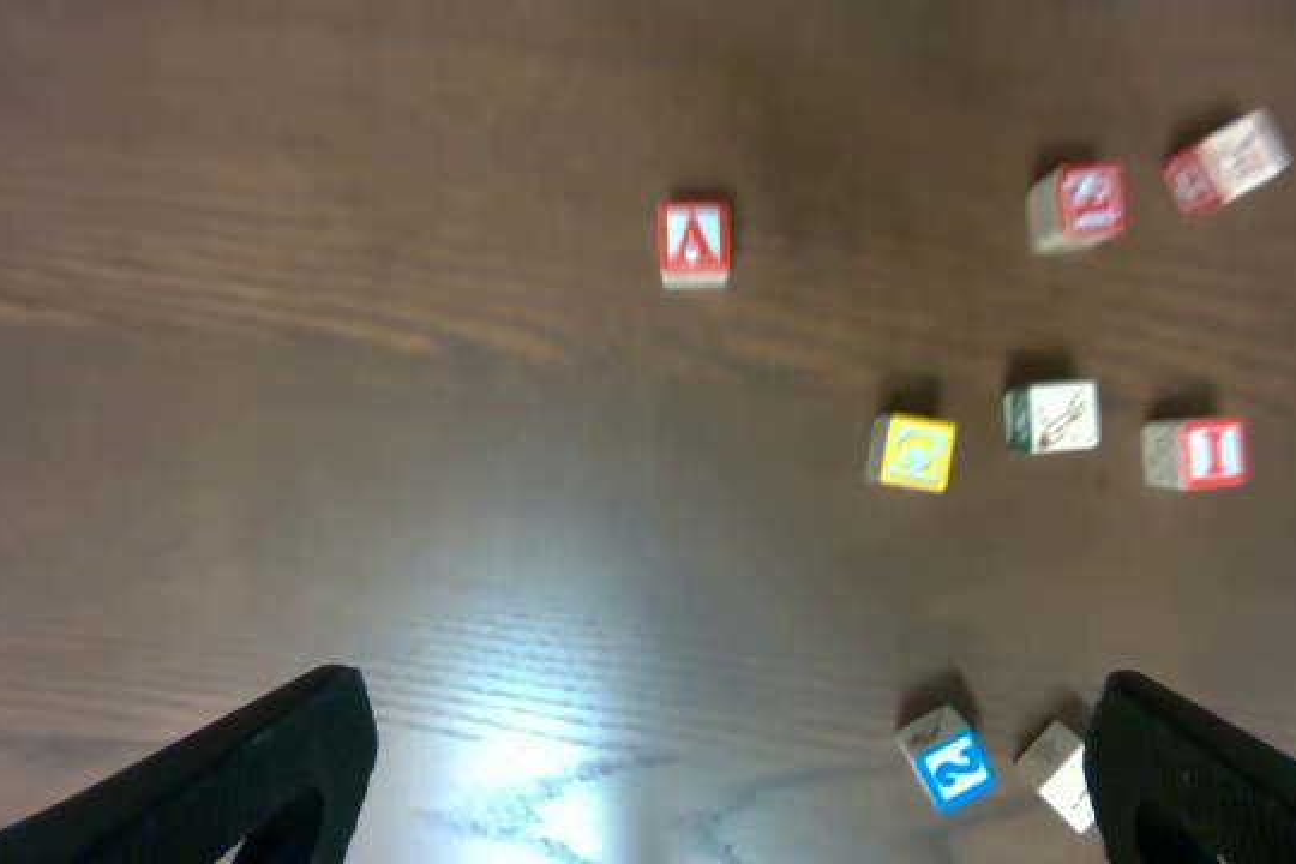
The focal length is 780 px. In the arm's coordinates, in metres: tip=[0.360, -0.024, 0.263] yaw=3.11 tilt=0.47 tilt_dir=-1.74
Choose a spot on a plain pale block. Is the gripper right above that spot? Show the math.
Plain pale block: pixel (1057, 406)
Going straight down, the gripper lands at: (681, 512)
Error right in the image: about 0.165 m
Error up in the image: about 0.050 m
Image right, in the arm's axes = (cos(yaw), sin(yaw)) = (cos(3.11), sin(3.11)) = (-1.000, 0.032)
Image up, in the arm's axes = (-sin(yaw), cos(yaw)) = (-0.032, -1.000)
Move = error right * image right + error up * image up = 0.165 * (-1.000, 0.032) + 0.050 * (-0.032, -1.000) = (-0.167, -0.045) m
New position = tip + move = (0.360, -0.024) + (-0.167, -0.045) = (0.193, -0.069) m
Length of the move = sqrt((-0.167)^2 + (-0.045)^2) = 0.173 m
Lined up (within 0.02 m)? 0.173 >= 0.02, so no
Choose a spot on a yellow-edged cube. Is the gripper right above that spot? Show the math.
Yellow-edged cube: pixel (913, 440)
Going straight down, the gripper lands at: (681, 512)
Error right in the image: about 0.101 m
Error up in the image: about 0.034 m
Image right, in the arm's axes = (cos(yaw), sin(yaw)) = (cos(3.11), sin(3.11)) = (-1.000, 0.032)
Image up, in the arm's axes = (-sin(yaw), cos(yaw)) = (-0.032, -1.000)
Move = error right * image right + error up * image up = 0.101 * (-1.000, 0.032) + 0.034 * (-0.032, -1.000) = (-0.102, -0.031) m
New position = tip + move = (0.360, -0.024) + (-0.102, -0.031) = (0.258, -0.055) m
Length of the move = sqrt((-0.102)^2 + (-0.031)^2) = 0.107 m
Lined up (within 0.02 m)? 0.107 >= 0.02, so no
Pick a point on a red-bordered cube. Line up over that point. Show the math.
Red-bordered cube: pixel (694, 219)
Going straight down, the gripper lands at: (681, 512)
Error right in the image: about 0.004 m
Error up in the image: about 0.128 m
Image right, in the arm's axes = (cos(yaw), sin(yaw)) = (cos(3.11), sin(3.11)) = (-1.000, 0.032)
Image up, in the arm's axes = (-sin(yaw), cos(yaw)) = (-0.032, -1.000)
Move = error right * image right + error up * image up = 0.004 * (-1.000, 0.032) + 0.128 * (-0.032, -1.000) = (-0.008, -0.128) m
New position = tip + move = (0.360, -0.024) + (-0.008, -0.128) = (0.352, -0.152) m
Length of the move = sqrt((-0.008)^2 + (-0.128)^2) = 0.128 m
Already lined up (within 0.02 m)? 0.128 >= 0.02, so no
